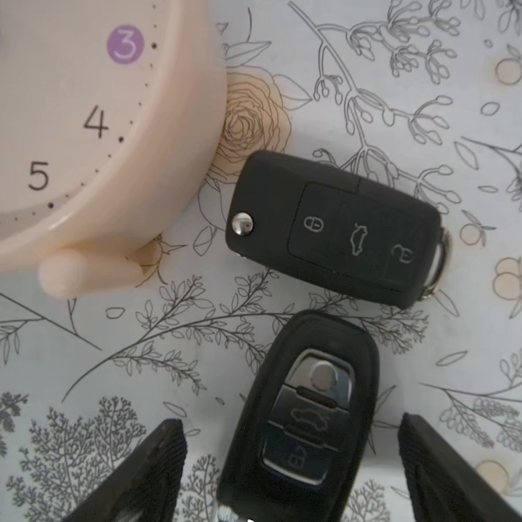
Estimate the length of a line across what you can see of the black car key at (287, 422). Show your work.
Real size ≈ 3.8 cm
Edge pixels: (243, 408), (364, 448)
Size in pixels = √((364 - 243)² + (448 - 408)²) = 127 px
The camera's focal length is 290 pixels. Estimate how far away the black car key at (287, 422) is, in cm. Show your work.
Depth = focal length · real size / size in pixels = 290 · 3.8 / 127 = 8.7 cm
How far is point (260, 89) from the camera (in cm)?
10.7
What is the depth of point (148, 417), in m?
0.105
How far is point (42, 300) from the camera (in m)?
0.109
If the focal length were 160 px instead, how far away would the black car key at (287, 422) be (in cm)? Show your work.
Depth = focal length · real size / size in pixels = 160 · 3.8 / 127 = 4.8 cm
